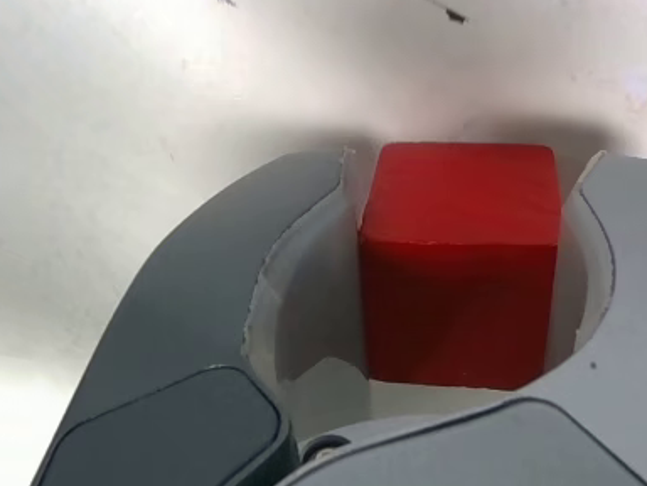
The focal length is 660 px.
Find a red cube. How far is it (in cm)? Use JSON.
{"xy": [462, 218], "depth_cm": 12.7}
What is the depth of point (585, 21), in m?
0.141
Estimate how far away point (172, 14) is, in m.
0.154
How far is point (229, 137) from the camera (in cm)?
17.0
